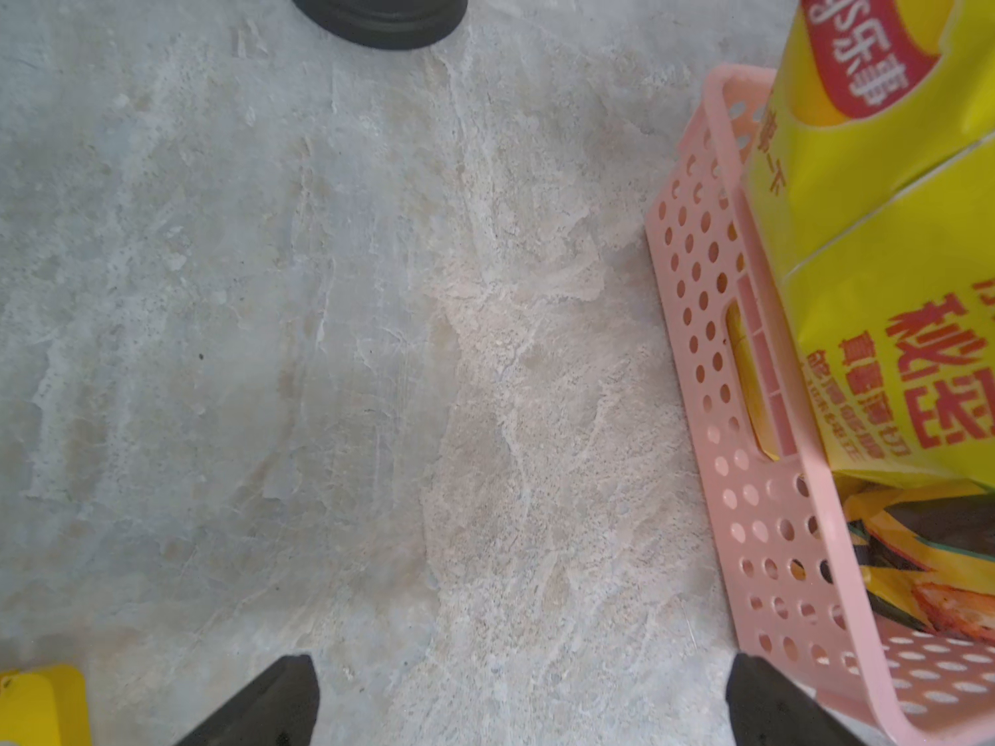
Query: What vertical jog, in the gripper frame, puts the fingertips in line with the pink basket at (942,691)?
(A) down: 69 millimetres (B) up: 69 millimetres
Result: A
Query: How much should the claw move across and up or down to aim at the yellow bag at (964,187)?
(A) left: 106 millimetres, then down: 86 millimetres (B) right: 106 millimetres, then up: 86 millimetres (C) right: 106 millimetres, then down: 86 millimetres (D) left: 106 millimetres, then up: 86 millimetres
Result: B
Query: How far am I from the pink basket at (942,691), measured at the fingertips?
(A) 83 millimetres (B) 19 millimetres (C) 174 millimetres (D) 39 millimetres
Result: C
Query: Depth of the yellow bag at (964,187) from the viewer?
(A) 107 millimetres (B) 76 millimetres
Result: A
